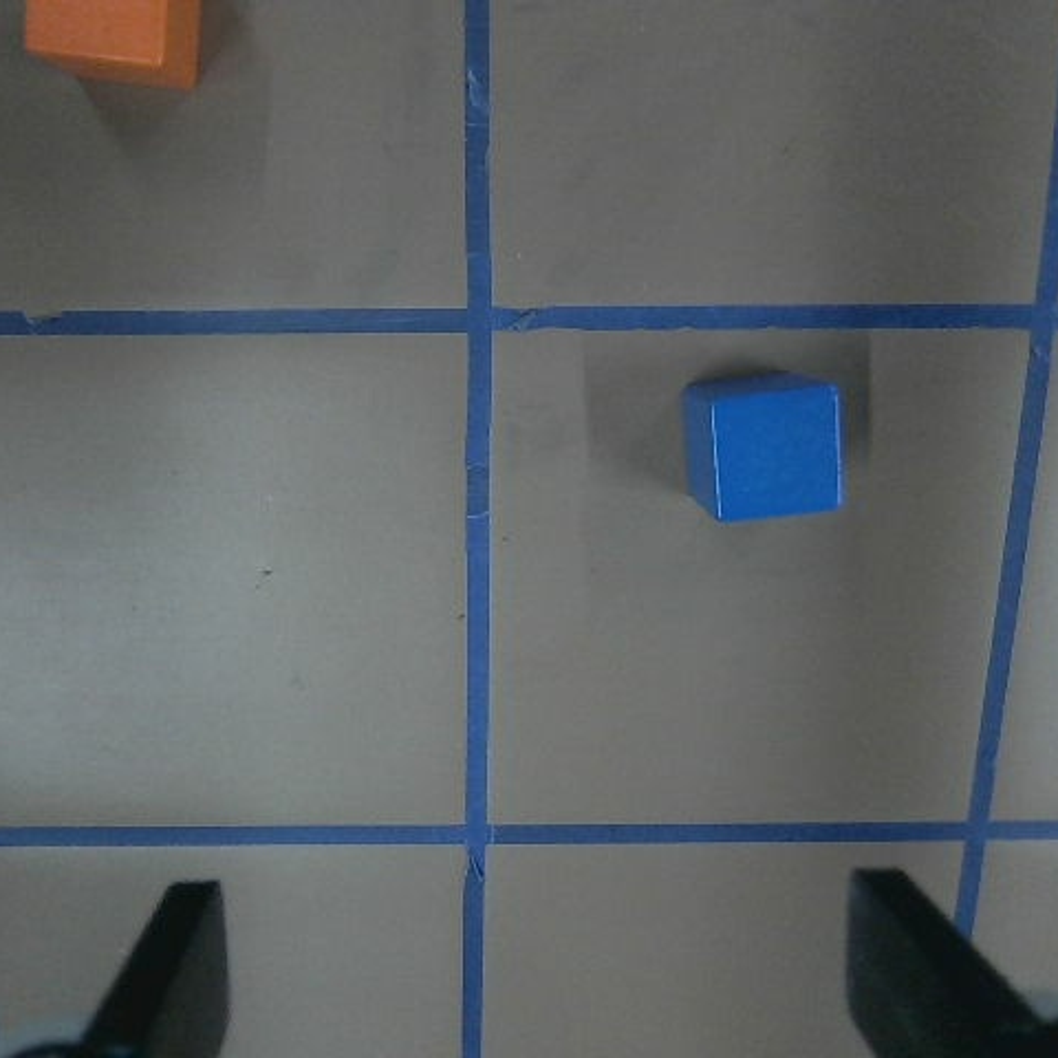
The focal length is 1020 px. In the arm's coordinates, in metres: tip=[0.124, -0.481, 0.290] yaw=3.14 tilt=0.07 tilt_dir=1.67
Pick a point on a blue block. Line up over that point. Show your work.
Blue block: at (765, 430)
Where the gripper would land: (481, 549)
Offset right in the image ≈ 0.108 m
Offset up in the image ≈ 0.053 m
Image right, in the arm's axes = (cos(yaw), sin(yaw)) = (cos(3.14), sin(3.14)) = (-1.000, 0.002)
Image up, in the arm's axes = (-sin(yaw), cos(yaw)) = (-0.002, -1.000)
Move = offset right × image right + offset up × image up = 0.108 × (-1.000, 0.002) + 0.053 × (-0.002, -1.000) = (-0.108, -0.053) m
Target = tip + move = (0.124, -0.481) + (-0.108, -0.053) = (0.016, -0.534) m
Length of the move = √((-0.108)² + (-0.053)²) = 0.120 m
Already lined up (within 0.02 m)? 0.120 ≥ 0.02, so no
